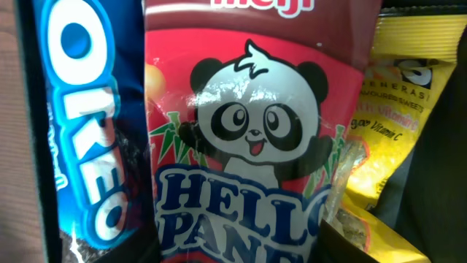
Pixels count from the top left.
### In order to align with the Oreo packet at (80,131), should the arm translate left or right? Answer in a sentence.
With respect to the fingers, the Oreo packet at (80,131) is located on the left.

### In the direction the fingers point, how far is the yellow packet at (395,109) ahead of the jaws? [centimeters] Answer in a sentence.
Depth-wise, along the approach, the yellow packet at (395,109) lies in front of the fingers by 4.9 centimeters.

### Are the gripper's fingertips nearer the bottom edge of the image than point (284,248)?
Nope.

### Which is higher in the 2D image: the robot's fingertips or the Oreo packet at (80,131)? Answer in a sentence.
In the 2D image, the Oreo packet at (80,131) appears higher than the robot's fingertips.

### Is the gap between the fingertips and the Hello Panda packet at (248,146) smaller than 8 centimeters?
yep

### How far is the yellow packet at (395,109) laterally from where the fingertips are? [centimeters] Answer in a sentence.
For the fingers to line up with the yellow packet at (395,109), the hand should shift 8.9 centimeters right.

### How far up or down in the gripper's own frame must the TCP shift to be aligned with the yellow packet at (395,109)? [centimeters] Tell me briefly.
Move 2.8 centimeters up.

